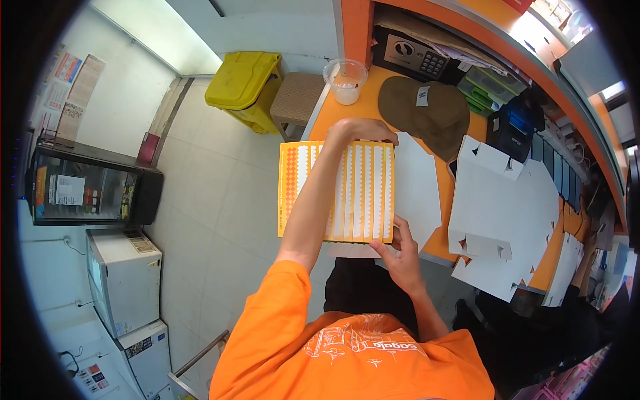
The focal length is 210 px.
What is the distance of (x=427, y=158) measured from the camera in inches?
16.91

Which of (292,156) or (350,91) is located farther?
(350,91)

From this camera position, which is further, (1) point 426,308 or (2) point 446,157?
(2) point 446,157

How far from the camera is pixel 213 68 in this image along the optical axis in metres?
1.478

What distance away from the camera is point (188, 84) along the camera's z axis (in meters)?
1.561

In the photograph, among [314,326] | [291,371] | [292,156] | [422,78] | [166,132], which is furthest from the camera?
[166,132]

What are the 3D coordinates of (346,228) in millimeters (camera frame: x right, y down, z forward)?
(22, 45, 333)

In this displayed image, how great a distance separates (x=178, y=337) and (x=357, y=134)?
8.981 ft

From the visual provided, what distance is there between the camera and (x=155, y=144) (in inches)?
62.05

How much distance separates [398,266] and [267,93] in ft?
3.526

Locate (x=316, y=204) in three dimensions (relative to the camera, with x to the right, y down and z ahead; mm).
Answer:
(-23, 4, 294)

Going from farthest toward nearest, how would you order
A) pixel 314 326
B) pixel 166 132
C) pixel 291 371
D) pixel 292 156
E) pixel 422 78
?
pixel 166 132 > pixel 422 78 > pixel 292 156 > pixel 314 326 > pixel 291 371

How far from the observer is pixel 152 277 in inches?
52.27

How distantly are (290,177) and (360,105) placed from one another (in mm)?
262

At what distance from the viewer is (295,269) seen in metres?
0.254

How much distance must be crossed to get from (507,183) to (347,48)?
0.520m

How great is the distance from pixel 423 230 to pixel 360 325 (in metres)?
0.243

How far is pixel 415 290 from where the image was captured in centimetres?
29.6

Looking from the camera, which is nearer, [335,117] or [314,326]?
[314,326]

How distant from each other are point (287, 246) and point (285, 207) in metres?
0.089

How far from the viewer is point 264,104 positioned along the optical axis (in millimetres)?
977

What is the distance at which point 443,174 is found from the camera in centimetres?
43.3

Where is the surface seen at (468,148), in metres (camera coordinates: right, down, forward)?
(0.317, -0.123, 0.391)
